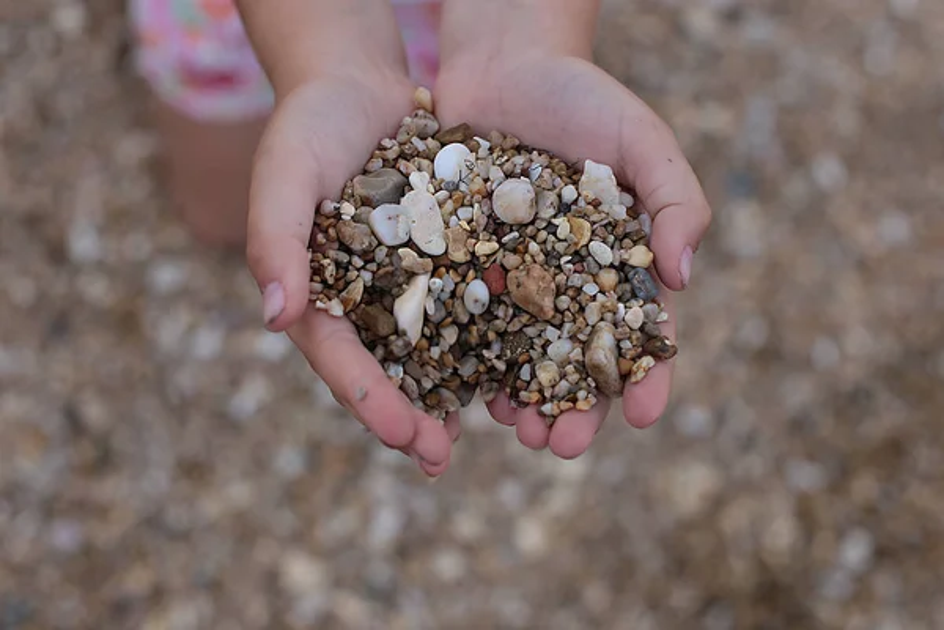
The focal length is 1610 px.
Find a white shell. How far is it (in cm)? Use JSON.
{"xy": [413, 307], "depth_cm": 46.8}
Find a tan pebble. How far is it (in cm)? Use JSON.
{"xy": [604, 359], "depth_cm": 46.3}
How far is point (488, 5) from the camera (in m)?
0.54
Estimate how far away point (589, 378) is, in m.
0.47
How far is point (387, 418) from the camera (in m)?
0.45
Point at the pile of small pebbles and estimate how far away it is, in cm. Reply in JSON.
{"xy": [490, 271], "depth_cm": 48.0}
